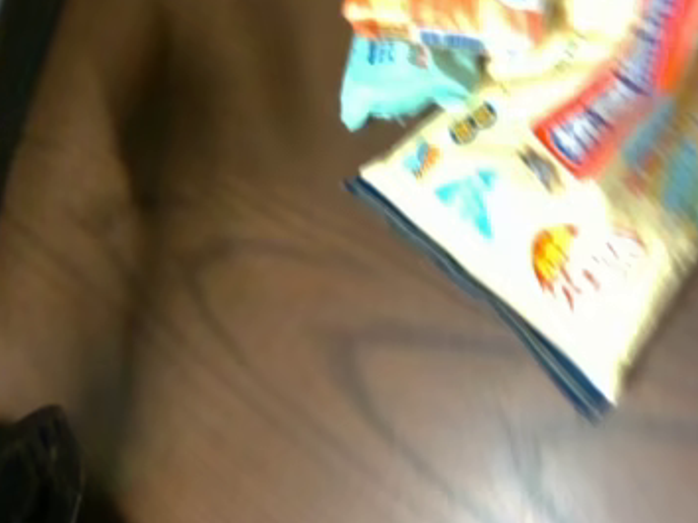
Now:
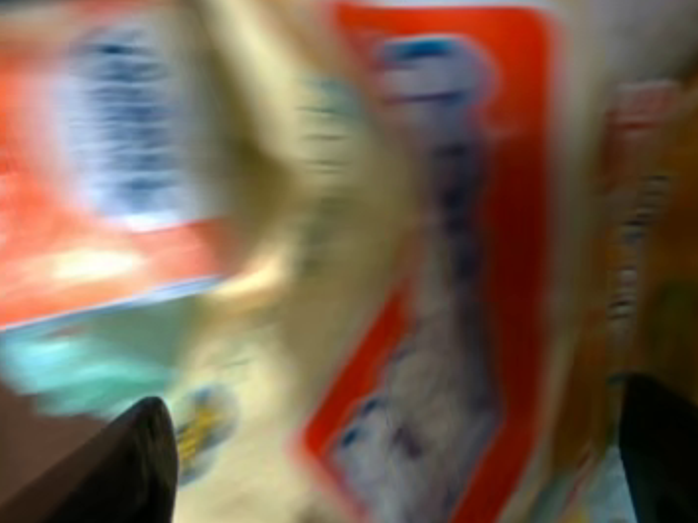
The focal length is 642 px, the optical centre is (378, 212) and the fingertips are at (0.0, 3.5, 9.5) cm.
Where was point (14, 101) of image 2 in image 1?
out of view
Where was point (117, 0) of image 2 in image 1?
out of view
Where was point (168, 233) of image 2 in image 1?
[521, 12]
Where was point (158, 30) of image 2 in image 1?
out of view
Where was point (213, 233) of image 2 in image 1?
[534, 19]
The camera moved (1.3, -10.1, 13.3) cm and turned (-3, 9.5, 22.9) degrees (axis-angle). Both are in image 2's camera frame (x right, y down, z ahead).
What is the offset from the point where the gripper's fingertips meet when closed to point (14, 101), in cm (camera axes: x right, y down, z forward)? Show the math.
Same point in image 1: out of view, so can't triangulate
Depth by eye ≈ 10.6 cm
Right of the camera = (x − centre x) × depth ÷ focal length = (14 − 378) × 10.6 ÷ 642 = -6.0 cm
Down from the camera = (y − centre y) × depth ÷ focal length = (101 − 212) × 10.6 ÷ 642 = -1.8 cm
Offset = (right, down, depth) − fingertips = (-6.0, -1.8, 10.6) − (0.0, 3.5, 9.5) = (-6.0, -5.3, 1.1) cm
Is that point where the fingertips would close? no
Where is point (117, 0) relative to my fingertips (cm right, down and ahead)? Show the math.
Same point in image 1: out of view, so can't triangulate
Depth by eye ≈ 11.0 cm
Right of the camera = (x − centre x) × depth ÷ focal length = (117 − 378) × 11.0 ÷ 642 = -4.5 cm
Down from the camera = (y − centre y) × depth ÷ focal length = (0 − 212) × 11.0 ÷ 642 = -3.6 cm
Offset = (right, down, depth) − fingertips = (-4.5, -3.6, 11.0) − (0.0, 3.5, 9.5) = (-4.5, -7.1, 1.5) cm
Is that point where the fingertips would close? no
